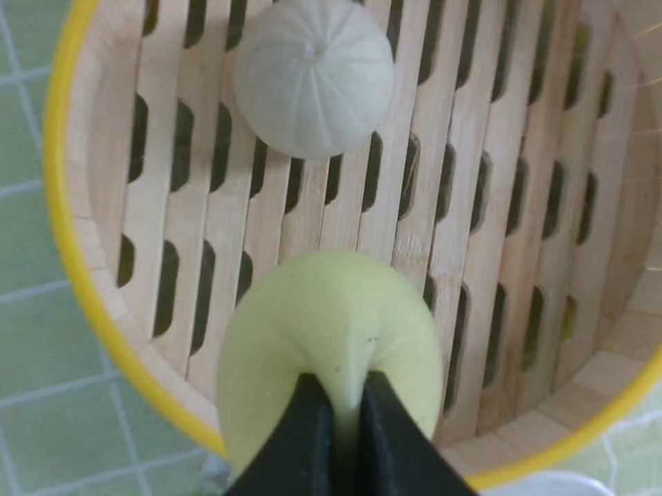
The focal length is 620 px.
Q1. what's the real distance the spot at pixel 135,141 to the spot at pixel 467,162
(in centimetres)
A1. Approx. 11.6 centimetres.

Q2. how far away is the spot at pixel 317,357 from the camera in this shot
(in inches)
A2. Approx. 4.1 inches.

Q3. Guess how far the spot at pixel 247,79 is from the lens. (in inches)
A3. Approx. 7.2 inches.

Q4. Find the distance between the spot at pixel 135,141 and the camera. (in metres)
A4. Approx. 0.210 metres.

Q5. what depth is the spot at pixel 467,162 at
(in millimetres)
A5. Approx. 225 millimetres.

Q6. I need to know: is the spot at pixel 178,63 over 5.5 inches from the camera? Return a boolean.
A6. True

